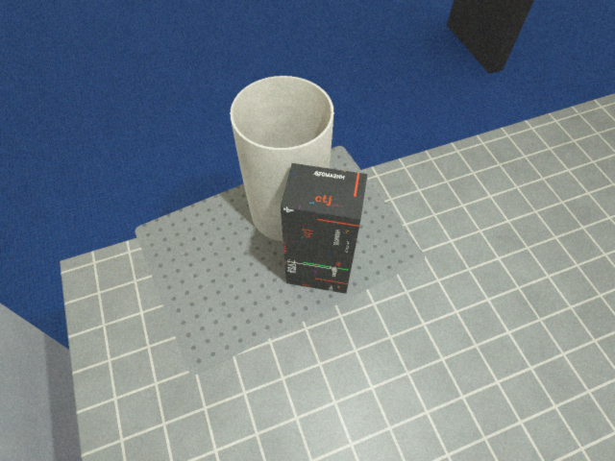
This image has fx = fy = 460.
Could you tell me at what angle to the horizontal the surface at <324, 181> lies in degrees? 0°.
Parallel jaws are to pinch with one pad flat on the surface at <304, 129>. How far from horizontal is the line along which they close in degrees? 1°.
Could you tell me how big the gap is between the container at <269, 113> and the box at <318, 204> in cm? 0.6 centimetres.
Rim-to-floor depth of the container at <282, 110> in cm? 21.9 centimetres.
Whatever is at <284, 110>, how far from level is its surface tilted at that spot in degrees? 90°.
